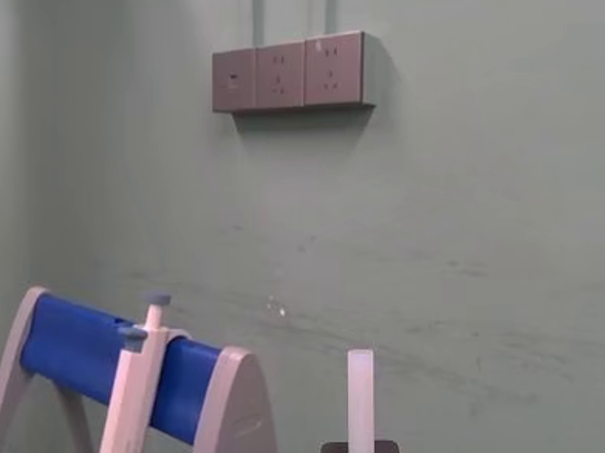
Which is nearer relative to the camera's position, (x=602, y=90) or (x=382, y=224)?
(x=602, y=90)

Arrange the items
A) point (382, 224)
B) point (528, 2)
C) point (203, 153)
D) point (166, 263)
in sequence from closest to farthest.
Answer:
point (528, 2) → point (382, 224) → point (203, 153) → point (166, 263)

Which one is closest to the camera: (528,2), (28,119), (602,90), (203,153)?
(602,90)

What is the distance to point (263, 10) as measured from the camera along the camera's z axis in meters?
0.88

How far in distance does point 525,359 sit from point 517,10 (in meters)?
0.38

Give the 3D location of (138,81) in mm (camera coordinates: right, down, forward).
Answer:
(-280, -249, 1056)

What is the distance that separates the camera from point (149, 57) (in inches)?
40.75

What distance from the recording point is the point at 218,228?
3.121ft

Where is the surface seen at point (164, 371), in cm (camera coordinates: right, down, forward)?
(-10.3, 10.9, 45.7)

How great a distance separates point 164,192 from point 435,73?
0.51m

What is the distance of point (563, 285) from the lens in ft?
2.09

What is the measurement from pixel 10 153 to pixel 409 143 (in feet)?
3.18

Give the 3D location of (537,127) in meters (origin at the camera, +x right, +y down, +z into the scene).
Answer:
(0.252, -0.106, 0.647)

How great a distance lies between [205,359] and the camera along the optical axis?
0.44 m

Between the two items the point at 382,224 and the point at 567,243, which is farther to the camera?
the point at 382,224

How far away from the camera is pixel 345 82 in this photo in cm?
75.1

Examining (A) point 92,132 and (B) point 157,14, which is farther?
(A) point 92,132

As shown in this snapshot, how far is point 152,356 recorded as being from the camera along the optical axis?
17.46 inches

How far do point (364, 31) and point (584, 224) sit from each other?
0.36 meters

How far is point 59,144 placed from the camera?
3.988 feet

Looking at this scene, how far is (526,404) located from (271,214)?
1.397 ft

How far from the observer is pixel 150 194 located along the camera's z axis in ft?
3.44

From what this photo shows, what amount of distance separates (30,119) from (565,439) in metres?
1.16
